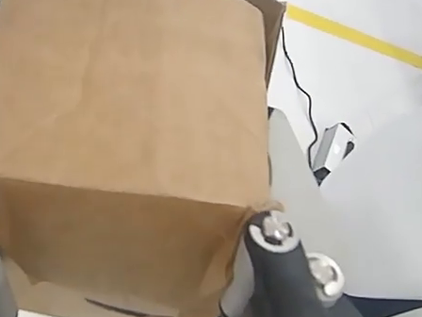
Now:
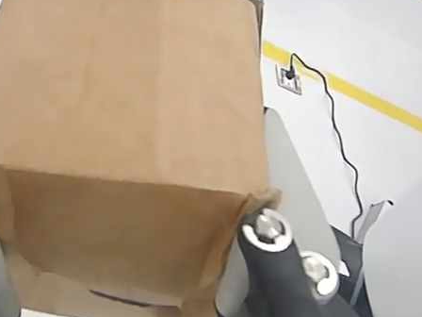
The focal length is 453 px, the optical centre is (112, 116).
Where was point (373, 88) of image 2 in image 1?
[322, 10]
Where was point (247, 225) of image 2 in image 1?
on the gripper
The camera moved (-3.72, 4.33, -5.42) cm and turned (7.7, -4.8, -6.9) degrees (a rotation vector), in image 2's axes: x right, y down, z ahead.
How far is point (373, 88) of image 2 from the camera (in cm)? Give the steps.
Match in image 1: (322, 10)
Lens distortion: too large to triangulate
Depth by eye ≈ 214.1 cm
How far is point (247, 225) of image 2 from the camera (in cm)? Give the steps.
Match in image 1: it moves with the camera, so can't triangulate
Depth by eye ≈ 9.2 cm
